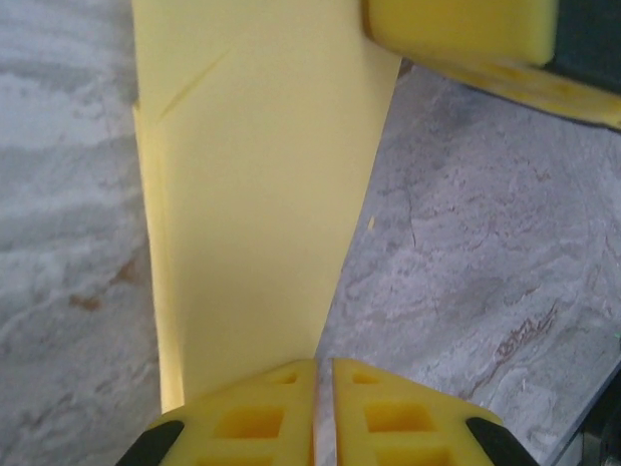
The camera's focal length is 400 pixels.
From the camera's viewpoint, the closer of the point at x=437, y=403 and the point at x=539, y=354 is the point at x=437, y=403.
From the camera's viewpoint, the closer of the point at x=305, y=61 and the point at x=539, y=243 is the point at x=305, y=61.
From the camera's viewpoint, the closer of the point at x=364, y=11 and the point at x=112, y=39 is the point at x=112, y=39.
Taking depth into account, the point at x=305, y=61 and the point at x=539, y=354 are 170 millimeters apart.
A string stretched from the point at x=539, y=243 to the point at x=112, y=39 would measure 163 millimeters.
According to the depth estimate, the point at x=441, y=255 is 121 millimeters from the camera.
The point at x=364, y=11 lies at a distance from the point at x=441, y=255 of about 72 millimeters.
